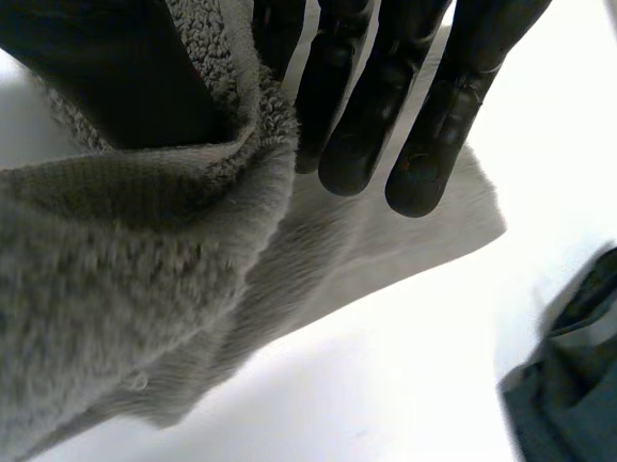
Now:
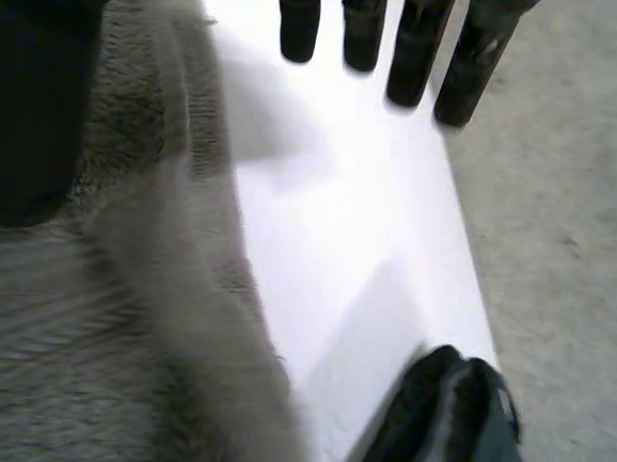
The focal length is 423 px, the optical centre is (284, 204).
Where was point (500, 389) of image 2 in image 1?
out of view
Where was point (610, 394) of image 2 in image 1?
out of view
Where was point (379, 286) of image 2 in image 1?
[567, 188]
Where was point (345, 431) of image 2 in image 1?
[546, 287]
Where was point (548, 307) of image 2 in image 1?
out of view
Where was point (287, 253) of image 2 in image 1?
[494, 152]
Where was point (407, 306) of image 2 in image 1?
[594, 210]
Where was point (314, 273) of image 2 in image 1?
[514, 169]
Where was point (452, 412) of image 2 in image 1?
out of view
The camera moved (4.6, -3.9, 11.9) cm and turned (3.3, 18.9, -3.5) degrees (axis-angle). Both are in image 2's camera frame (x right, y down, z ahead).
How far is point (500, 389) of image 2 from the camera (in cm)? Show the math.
In image 1: out of view, so can't triangulate
Depth: about 25.7 cm
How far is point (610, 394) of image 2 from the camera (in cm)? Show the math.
In image 1: out of view, so can't triangulate
Depth: about 48.4 cm
